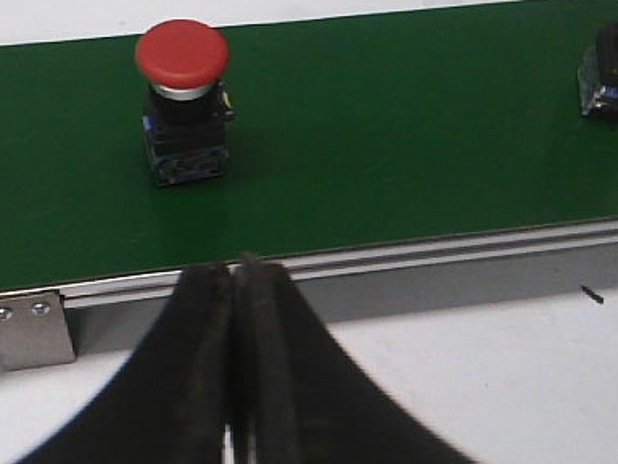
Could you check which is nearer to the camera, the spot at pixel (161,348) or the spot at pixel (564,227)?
It looks like the spot at pixel (161,348) is nearer.

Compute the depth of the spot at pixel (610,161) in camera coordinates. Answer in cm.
The spot at pixel (610,161) sits about 39.9 centimeters away.

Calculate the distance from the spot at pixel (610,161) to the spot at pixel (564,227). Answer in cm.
~4.9 centimeters

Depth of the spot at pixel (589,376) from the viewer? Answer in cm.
About 41.3 centimeters from the camera.

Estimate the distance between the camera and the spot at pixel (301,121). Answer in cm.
It's about 39.2 centimeters away.

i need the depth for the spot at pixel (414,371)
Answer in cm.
Depth: 40.3 centimeters.

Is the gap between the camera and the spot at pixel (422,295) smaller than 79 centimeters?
Yes.

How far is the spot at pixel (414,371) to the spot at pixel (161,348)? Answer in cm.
Looks like 32.3 centimeters.

